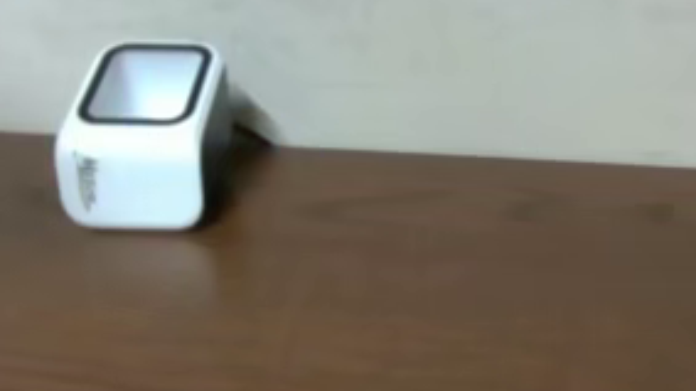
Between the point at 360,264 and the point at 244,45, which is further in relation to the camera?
the point at 244,45

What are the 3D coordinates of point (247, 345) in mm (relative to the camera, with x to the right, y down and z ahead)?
(-48, 75, 401)

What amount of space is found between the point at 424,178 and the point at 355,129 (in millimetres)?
85

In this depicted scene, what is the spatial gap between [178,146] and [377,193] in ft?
0.444

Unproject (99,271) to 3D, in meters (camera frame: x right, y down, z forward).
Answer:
(-0.137, 0.044, 0.473)

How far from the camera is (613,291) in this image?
0.427 m

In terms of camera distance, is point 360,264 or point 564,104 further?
point 564,104

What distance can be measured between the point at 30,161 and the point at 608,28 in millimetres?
425

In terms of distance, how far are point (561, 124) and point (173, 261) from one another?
0.296m

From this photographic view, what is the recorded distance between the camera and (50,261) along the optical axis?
485 mm

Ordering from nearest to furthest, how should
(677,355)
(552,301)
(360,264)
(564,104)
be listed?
(677,355)
(552,301)
(360,264)
(564,104)

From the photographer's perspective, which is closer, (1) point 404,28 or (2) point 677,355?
(2) point 677,355

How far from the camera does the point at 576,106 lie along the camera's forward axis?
58.0 cm

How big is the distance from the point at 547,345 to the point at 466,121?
0.254 metres

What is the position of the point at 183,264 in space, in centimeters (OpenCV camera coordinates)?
(-9.2, 4.0, 47.5)

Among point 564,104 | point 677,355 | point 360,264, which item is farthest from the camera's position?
point 564,104

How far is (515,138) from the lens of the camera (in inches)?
23.66

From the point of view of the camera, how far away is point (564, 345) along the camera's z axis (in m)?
0.385

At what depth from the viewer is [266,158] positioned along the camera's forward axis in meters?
0.609

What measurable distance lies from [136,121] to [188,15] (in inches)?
5.64

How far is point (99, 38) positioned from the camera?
64.2cm

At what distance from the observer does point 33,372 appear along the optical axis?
391mm

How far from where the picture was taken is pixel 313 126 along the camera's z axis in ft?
2.083
